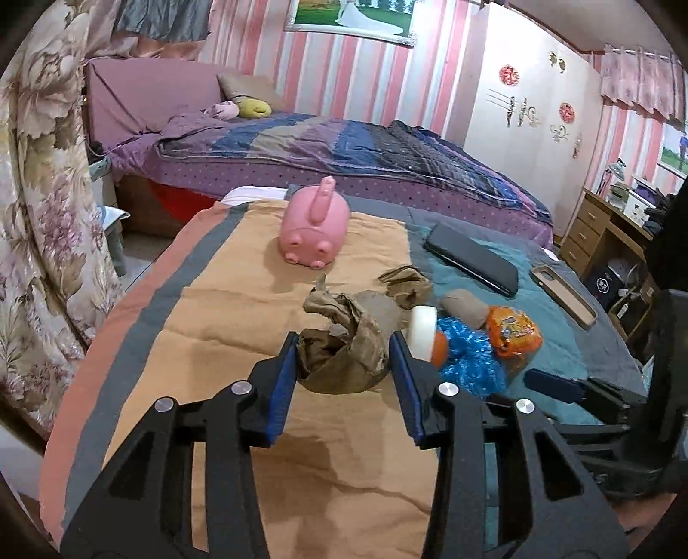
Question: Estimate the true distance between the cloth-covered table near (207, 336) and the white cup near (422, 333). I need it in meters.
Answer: 0.164 m

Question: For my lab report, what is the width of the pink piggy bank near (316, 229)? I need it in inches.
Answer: 2.7 in

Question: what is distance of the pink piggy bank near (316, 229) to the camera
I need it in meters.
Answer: 0.260 m

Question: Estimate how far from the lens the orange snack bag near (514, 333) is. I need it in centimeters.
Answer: 20.5 cm

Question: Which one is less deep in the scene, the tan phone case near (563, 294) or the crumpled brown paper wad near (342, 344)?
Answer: the crumpled brown paper wad

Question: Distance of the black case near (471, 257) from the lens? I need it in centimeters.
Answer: 34.3 cm

